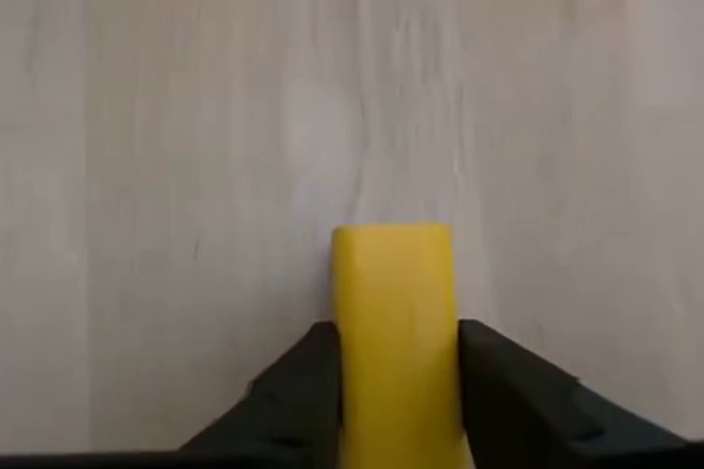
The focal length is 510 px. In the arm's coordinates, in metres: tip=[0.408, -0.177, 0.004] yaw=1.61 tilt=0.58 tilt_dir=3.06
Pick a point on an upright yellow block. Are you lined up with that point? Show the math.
Upright yellow block: pixel (392, 313)
Spot straight below the gripper: (395, 345)
Gap right in the image ≈ -0.003 m
Gap up in the image ≈ 0.005 m
Image right, in the arm's axes = (cos(yaw), sin(yaw)) = (cos(1.61), sin(1.61)) = (-0.039, 0.999)
Image up, in the arm's axes = (-sin(yaw), cos(yaw)) = (-0.999, -0.039)
Move = gap right × image right + gap up × image up = -0.003 × (-0.039, 0.999) + 0.005 × (-0.999, -0.039) = (-0.005, -0.003) m
Goal = tip + move = (0.408, -0.177) + (-0.005, -0.003) = (0.403, -0.180) m
Distance to move = √((-0.005)² + (-0.003)²) = 0.006 m
Lined up (within 0.02 m)? 0.006 < 0.02, so yes
